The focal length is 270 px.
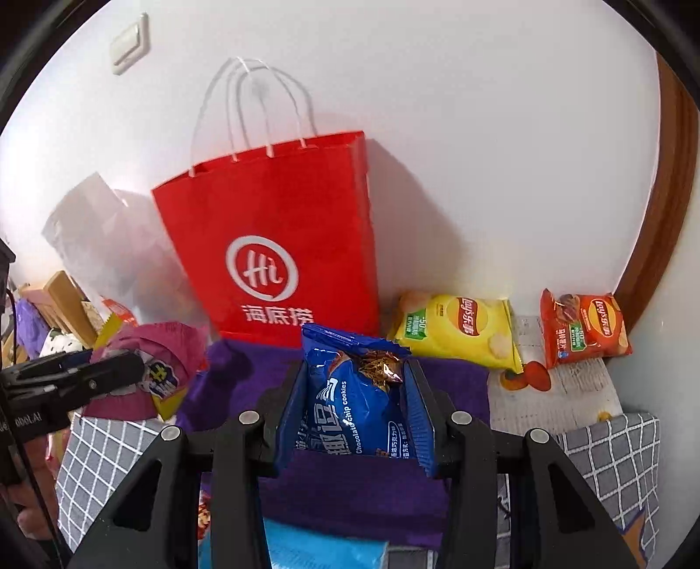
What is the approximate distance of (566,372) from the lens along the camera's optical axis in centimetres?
29.8

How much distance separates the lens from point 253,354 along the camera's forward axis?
1.160ft

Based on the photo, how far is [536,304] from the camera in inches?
14.89

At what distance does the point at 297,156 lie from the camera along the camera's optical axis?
0.189 metres

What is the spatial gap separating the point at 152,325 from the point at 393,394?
0.509ft

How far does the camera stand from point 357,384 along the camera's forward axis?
104 millimetres

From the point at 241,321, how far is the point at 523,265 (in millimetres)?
406

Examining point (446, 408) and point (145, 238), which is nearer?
point (446, 408)

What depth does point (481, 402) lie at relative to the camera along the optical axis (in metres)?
0.263

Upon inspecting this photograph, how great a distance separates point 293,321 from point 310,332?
19.6cm

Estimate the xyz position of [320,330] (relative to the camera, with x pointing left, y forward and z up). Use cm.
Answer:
(1.6, 12.4, -1.5)

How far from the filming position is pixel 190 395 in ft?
0.920

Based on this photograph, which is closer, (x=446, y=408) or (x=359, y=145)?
(x=446, y=408)

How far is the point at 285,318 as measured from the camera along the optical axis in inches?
12.37

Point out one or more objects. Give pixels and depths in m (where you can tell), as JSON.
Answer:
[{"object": "yellow chip packet", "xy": [460, 328], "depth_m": 0.331}, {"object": "blue chocolate chip cookie packet", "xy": [350, 394], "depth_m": 0.102}, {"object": "purple cloth", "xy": [228, 385], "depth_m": 0.326}, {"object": "orange chip packet", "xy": [582, 328], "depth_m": 0.297}, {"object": "grey checked tablecloth", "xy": [613, 447]}]

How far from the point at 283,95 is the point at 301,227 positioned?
0.545 ft

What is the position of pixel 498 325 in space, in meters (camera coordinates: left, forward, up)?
(-0.197, 0.332, -0.038)
